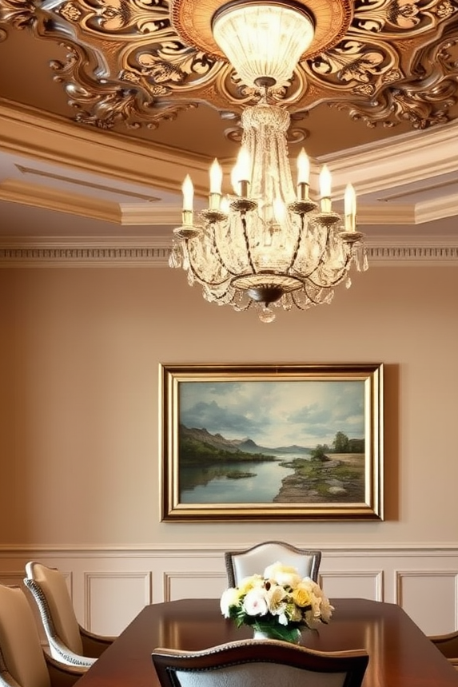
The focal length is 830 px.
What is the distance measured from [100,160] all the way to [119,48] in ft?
4.10

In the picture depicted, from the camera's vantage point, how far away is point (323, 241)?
334cm

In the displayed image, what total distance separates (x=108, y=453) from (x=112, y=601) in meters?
1.04

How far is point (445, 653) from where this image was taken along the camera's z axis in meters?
3.98

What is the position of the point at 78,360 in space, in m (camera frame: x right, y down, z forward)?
(-1.08, 0.13, 6.01)

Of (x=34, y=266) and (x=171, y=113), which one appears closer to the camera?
(x=171, y=113)

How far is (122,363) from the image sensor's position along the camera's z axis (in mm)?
5987

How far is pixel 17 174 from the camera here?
4.92 metres

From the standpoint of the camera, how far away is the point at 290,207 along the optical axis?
120 inches

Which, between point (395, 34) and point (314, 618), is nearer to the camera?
point (314, 618)

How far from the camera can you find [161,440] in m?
5.83

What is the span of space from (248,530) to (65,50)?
3.43 m

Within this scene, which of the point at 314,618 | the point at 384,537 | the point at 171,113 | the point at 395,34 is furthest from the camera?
the point at 384,537

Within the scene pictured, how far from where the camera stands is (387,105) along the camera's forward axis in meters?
4.18

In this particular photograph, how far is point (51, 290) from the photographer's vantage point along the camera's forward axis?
20.0 ft

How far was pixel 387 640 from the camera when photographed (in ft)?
11.3

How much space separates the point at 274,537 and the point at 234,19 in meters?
3.71

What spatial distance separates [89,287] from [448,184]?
2635 millimetres

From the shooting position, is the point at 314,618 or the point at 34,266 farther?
the point at 34,266

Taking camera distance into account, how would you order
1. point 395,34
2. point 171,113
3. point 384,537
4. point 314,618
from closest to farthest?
point 314,618
point 395,34
point 171,113
point 384,537

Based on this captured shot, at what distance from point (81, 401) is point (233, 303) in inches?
102

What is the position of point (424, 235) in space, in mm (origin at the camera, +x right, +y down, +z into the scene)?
(1384, -762, 5837)

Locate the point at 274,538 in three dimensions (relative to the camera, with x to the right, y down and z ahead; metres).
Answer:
(0.32, 1.38, 5.79)
